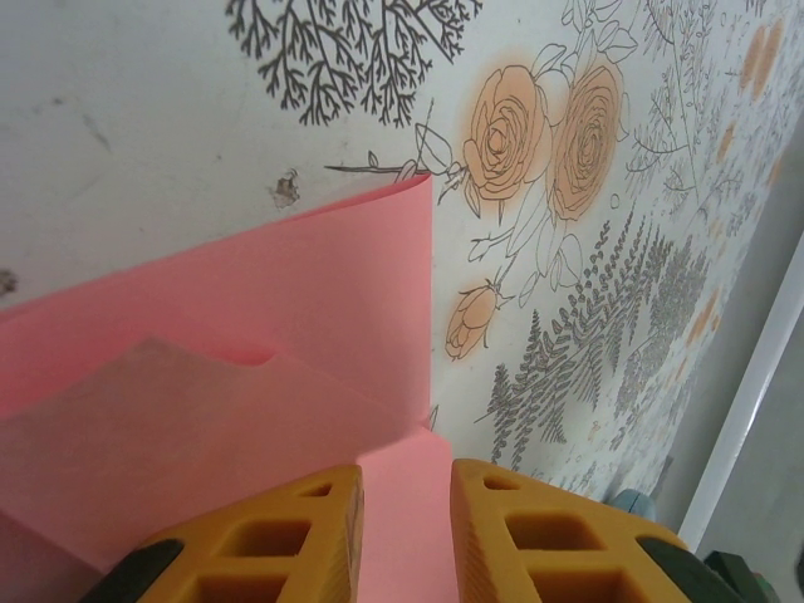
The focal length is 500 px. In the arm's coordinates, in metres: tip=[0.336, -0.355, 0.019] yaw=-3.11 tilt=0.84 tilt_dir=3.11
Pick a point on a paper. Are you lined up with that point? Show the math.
Paper: at (251, 327)
Going straight down, the gripper lands at: (374, 463)
Offset right in the image ≈ -0.021 m
Offset up in the image ≈ 0.041 m
Image right, in the arm's axes = (cos(yaw), sin(yaw)) = (cos(-3.11), sin(-3.11)) = (-1.000, -0.032)
Image up, in the arm's axes = (-sin(yaw), cos(yaw)) = (0.032, -1.000)
Move = offset right * image right + offset up * image up = -0.021 * (-1.000, -0.032) + 0.041 * (0.032, -1.000) = (0.022, -0.040) m
New position = tip + move = (0.336, -0.355) + (0.022, -0.040) = (0.358, -0.395) m
Length of the move = sqrt(0.022^2 + (-0.040)^2) = 0.046 m
Lined up (within 0.02 m)? 0.046 >= 0.02, so no
